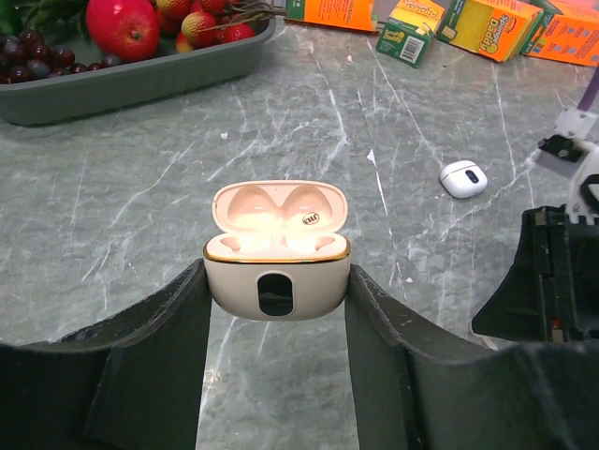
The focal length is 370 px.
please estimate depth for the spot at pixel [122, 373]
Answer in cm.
Approx. 6.4cm.

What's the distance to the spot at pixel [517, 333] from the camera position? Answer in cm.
Approx. 29.1cm.

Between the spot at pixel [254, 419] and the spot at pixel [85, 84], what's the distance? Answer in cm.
Approx. 34.4cm.

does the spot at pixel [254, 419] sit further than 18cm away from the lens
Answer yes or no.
Yes.

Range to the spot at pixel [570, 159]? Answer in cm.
Approx. 26.2cm.

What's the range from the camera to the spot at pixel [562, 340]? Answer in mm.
Approx. 242mm.

